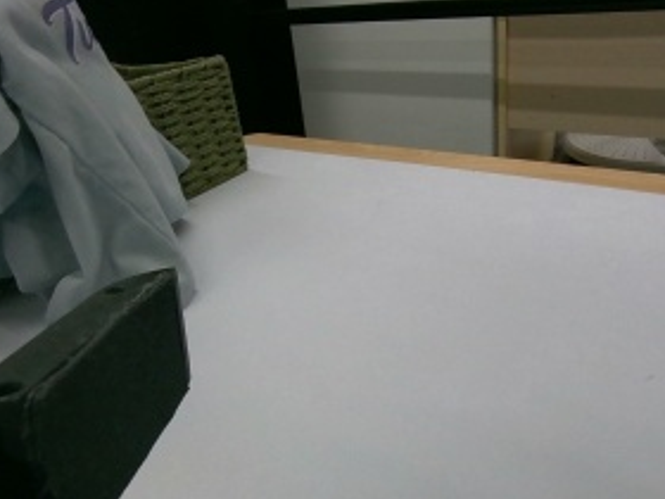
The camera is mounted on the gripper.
The garment seen at (5, 146) or point (369, 481), which one's closer?
Answer:
Point (369, 481)
how far away is the basket seen at (195, 115) from the camera in this shot
I need it in centimeters.
Answer:
51.5 cm
I want to know how far point (34, 288) is from the camera. I need it in centimeters.
Answer:
34.2 cm
camera to point (490, 350) distance pls
I need it in centimeters.
Answer:
26.8 cm
What's the distance between the garment seen at (5, 146) and point (300, 229), in centimeters?
Answer:
20.5 cm
I need the depth offset of point (566, 27) relative to point (252, 212), please. I need it in centimeters.
Answer:
84.7 cm
